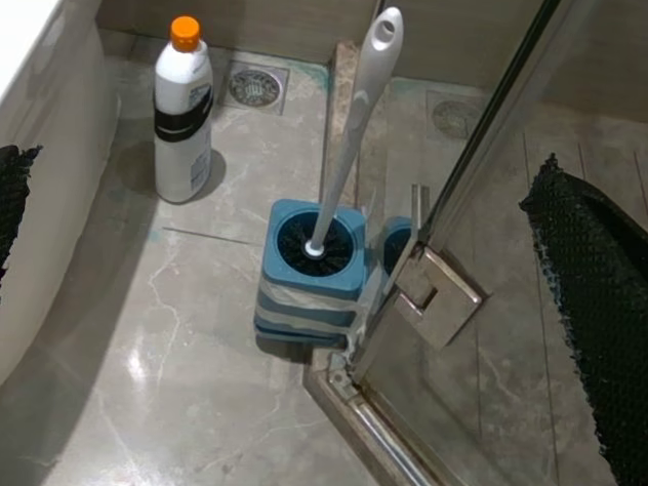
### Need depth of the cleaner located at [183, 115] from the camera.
0.737 metres.

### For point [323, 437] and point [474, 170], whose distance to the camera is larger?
Point [323, 437].

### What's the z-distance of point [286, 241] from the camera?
0.685 metres.

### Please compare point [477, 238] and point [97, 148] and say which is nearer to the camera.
Point [477, 238].

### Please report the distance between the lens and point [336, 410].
0.729 metres.

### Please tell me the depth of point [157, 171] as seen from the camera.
0.838 metres.

